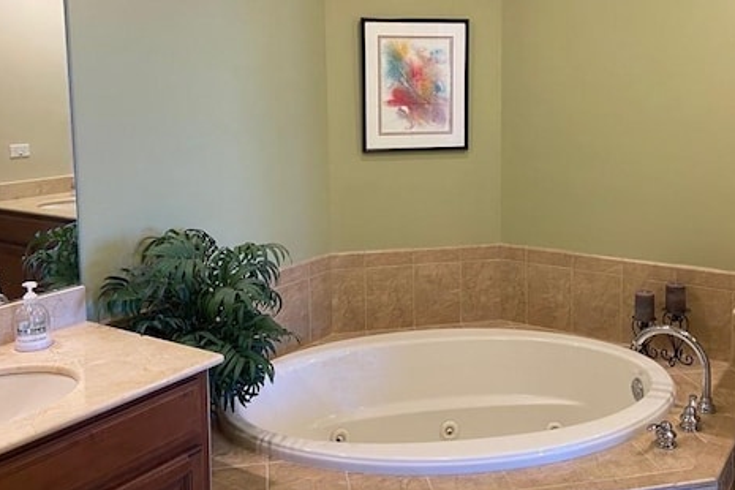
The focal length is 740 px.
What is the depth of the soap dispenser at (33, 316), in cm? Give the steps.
Edge pixels: (33, 281), (33, 351)
True size ≈ 19.2 cm
Size in the image = 351 − 281 = 70 px
Distance from the camera = focal length × true size / size in the image = 740 × 19.2 / 70 = 203.0 cm
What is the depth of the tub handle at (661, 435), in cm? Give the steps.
Edge pixels: (663, 420), (663, 449)
True size ≈ 9.1 cm
Size in the image = 449 − 420 = 29 px
Distance from the camera = focal length × true size / size in the image = 740 × 9.1 / 29 = 232.2 cm
